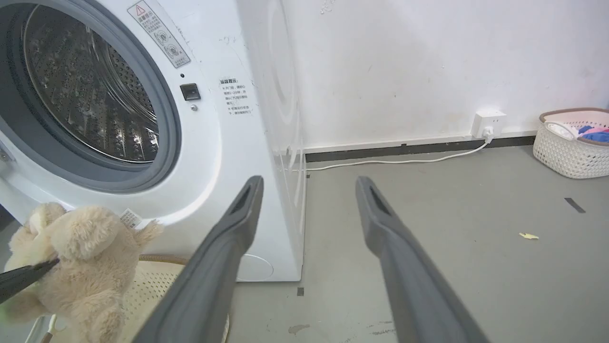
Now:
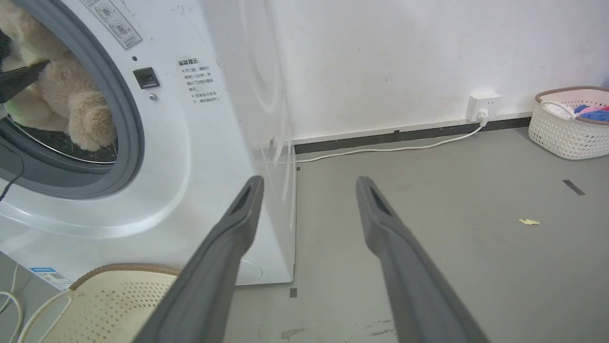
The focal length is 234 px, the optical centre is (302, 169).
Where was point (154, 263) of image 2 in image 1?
[175, 255]
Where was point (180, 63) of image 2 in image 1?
[221, 81]
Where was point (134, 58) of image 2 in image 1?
[182, 75]
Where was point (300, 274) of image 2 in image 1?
[307, 275]
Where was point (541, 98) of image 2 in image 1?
[545, 118]
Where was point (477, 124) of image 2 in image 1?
[483, 140]
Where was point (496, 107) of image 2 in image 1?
[501, 125]
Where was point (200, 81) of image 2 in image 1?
[236, 97]
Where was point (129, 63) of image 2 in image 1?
[177, 79]
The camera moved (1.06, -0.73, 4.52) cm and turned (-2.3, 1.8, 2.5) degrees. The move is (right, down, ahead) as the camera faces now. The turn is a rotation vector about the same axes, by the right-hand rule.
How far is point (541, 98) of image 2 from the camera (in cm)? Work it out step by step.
Same point in image 1: (545, 118)
Lens distortion: too large to triangulate
Depth ≈ 73.2 cm
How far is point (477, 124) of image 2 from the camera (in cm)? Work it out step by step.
Same point in image 1: (483, 140)
Lens distortion: small
Corrected for the turn = (483, 140) rotated by (2.3, -1.8, -2.5) degrees = (471, 124)
Disparity in x = 471 − 477 = -6 px, too small to triangulate
Depth ≈ 84.5 cm
